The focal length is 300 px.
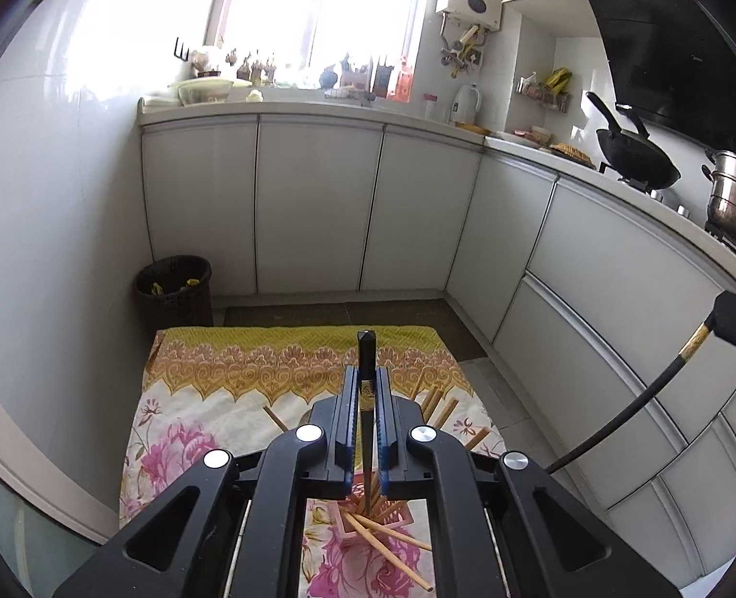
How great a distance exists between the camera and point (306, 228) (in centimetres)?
98.7

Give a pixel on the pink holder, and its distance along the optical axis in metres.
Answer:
[369, 516], 0.264 metres

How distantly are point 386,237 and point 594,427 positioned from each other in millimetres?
944

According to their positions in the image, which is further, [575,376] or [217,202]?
[217,202]

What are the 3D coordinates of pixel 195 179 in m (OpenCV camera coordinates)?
(-0.543, -0.379, 0.772)

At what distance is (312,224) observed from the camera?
38.76 inches

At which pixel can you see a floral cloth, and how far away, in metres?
(253, 374), 0.477 metres

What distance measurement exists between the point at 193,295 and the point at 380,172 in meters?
0.703

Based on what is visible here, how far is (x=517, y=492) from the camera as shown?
0.053 m

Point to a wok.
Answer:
(634, 157)

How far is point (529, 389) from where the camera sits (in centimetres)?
83.0

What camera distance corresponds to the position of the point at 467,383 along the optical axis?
21.65 inches

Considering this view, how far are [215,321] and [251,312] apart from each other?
0.493ft

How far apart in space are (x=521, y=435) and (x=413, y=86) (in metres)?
1.616

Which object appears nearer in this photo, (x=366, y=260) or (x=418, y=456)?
(x=418, y=456)

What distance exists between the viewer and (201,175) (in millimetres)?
772

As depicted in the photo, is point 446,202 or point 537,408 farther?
point 446,202

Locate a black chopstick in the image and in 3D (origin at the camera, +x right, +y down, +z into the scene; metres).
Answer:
(368,354), at (0.000, 0.022, 0.117)

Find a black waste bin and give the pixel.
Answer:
[173,292]

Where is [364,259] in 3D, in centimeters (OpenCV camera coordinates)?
(-1.5, -15.1, 112.4)

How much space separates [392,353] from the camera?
587 millimetres

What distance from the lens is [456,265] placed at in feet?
4.041
